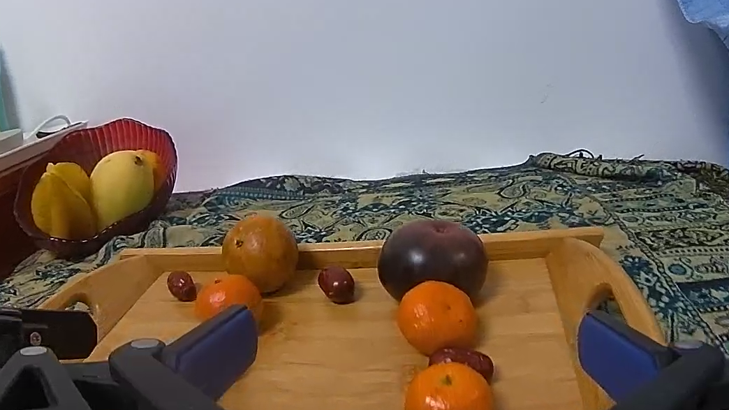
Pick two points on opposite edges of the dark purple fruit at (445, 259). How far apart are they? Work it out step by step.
Real size: about 6.5 cm
Endpoints: (378, 259), (488, 259)
Size in pixels = 488 - 378 = 110 px
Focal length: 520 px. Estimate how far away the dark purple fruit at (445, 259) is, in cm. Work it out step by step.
Depth = focal length * real size / size in pixels = 520 * 6.5 / 110 = 30.7 cm
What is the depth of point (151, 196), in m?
0.518
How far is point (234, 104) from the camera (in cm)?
71.7
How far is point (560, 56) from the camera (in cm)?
67.7
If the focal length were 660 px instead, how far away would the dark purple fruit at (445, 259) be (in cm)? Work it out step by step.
Depth = focal length * real size / size in pixels = 660 * 6.5 / 110 = 39.0 cm
